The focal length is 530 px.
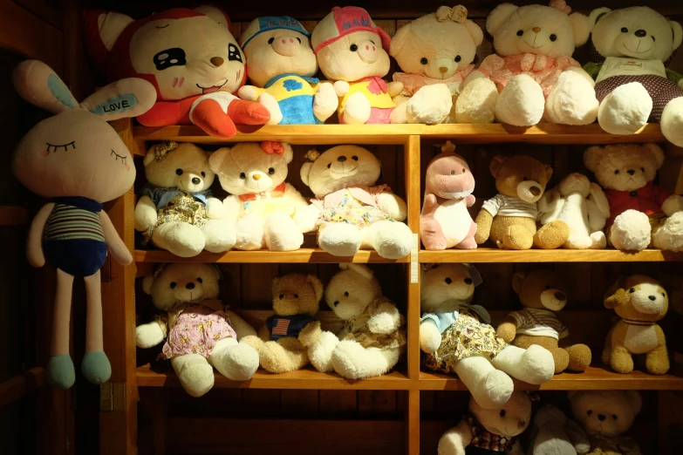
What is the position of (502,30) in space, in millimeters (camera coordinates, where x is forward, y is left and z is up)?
(1639, -495, 603)

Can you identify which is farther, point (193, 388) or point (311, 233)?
point (311, 233)

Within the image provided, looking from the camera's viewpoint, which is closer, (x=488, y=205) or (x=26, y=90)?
(x=26, y=90)

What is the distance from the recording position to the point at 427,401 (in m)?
1.87

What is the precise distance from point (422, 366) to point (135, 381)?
853 millimetres

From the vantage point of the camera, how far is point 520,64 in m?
1.62

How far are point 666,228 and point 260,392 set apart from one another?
54.8 inches

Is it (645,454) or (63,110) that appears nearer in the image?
(63,110)

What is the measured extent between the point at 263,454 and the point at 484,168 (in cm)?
124

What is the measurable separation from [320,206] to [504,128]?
1.89ft

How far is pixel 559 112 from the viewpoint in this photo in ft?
4.77

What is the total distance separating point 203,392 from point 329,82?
0.96m

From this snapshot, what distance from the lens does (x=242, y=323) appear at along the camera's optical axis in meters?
1.72

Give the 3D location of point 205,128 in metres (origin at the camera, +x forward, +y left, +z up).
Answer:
(1.44, 0.37, 0.27)

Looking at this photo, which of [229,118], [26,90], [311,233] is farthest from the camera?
[311,233]

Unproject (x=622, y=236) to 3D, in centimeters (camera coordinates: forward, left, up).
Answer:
(149, -78, -3)

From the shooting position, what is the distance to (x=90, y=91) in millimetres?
1623

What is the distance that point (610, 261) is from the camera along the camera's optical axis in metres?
1.50

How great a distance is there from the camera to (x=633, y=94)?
1373mm

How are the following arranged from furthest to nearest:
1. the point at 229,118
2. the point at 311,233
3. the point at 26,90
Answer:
the point at 311,233, the point at 229,118, the point at 26,90

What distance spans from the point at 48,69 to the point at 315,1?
2.84ft

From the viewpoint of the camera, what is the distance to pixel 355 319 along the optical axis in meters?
1.65

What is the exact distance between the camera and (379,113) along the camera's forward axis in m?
1.59
